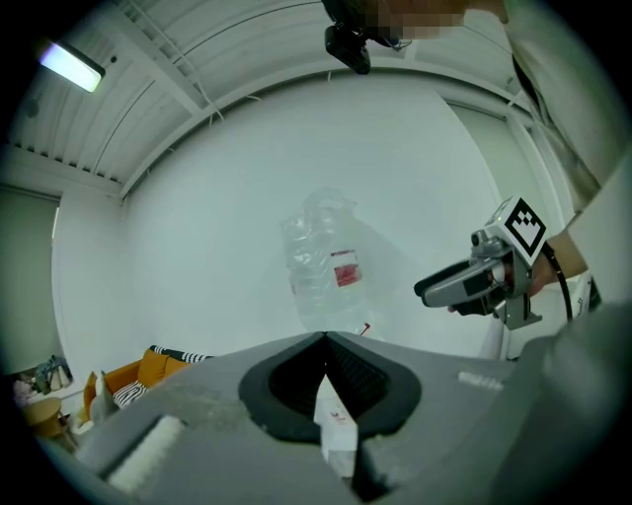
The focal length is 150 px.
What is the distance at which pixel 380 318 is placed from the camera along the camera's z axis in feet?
2.12

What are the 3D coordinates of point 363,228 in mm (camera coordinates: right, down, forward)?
(217, -125, 686)

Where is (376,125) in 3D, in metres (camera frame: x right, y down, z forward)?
(0.354, -0.785, 0.705)

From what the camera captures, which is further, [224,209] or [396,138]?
[224,209]

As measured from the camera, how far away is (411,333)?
0.61m

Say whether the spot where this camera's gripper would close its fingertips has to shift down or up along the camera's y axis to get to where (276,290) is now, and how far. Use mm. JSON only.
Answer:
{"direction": "down", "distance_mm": 136}

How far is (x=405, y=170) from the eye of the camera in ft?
2.19

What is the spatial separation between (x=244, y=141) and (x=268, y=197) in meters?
0.56

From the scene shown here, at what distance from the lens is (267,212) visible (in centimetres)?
79.3

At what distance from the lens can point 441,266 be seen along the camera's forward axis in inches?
23.84

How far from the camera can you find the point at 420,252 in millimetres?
631

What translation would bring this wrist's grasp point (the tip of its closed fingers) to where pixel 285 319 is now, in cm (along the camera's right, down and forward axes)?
(-17.8, 28.6, 62.9)

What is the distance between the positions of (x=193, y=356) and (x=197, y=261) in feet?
2.32

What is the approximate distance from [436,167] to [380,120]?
446 millimetres

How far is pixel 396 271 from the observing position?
64.5 cm

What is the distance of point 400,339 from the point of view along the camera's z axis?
621 mm

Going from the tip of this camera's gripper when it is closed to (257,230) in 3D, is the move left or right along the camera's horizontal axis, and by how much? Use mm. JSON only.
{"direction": "left", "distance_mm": 352}

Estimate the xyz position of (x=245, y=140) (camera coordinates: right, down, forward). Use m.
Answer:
(-0.526, -0.827, 0.860)

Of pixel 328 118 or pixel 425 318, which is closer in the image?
pixel 425 318

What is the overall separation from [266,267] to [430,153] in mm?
1148

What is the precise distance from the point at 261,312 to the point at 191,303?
24.39 inches

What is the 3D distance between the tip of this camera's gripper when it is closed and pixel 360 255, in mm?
604

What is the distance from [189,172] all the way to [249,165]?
2.262 feet

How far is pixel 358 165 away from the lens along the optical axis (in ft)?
2.34
